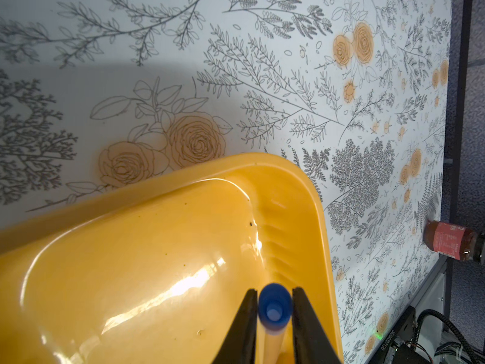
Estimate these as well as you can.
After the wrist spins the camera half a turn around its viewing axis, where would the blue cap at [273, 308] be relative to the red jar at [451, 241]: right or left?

right

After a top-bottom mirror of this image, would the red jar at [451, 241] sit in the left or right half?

right

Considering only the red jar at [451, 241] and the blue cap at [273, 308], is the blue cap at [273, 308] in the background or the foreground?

the foreground

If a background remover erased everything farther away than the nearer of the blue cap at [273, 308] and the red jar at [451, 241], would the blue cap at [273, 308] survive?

yes

